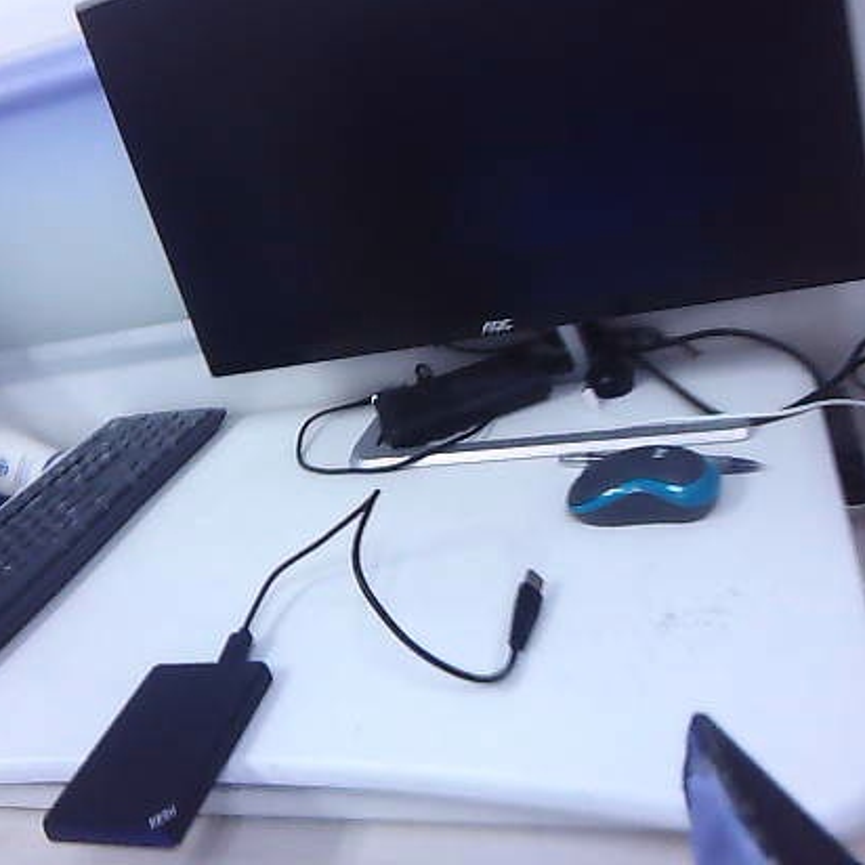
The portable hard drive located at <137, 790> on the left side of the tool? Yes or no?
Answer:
Yes.
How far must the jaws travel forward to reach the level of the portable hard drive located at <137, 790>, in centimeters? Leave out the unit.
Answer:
23.3
